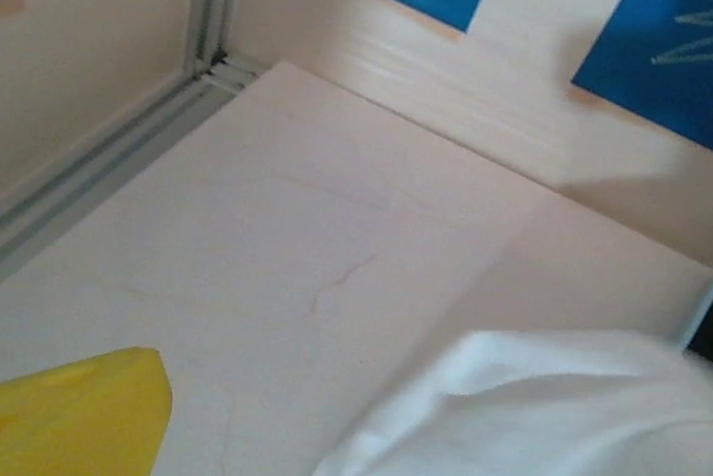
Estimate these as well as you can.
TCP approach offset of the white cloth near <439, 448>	7 in.
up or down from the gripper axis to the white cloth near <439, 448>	Down.
